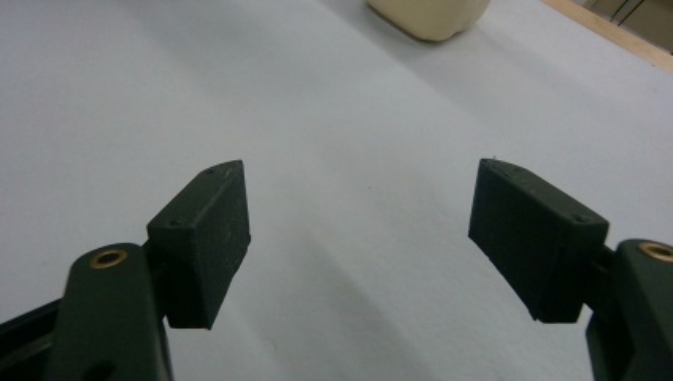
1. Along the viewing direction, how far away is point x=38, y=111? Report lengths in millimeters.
172 millimeters.
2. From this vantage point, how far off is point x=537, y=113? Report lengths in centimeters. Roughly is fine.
24 centimeters.
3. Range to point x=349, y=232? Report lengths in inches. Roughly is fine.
6 inches.
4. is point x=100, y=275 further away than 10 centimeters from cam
Nope.
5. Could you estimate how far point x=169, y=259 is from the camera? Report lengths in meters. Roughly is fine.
0.07 meters.
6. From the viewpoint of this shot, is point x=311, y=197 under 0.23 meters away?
Yep.
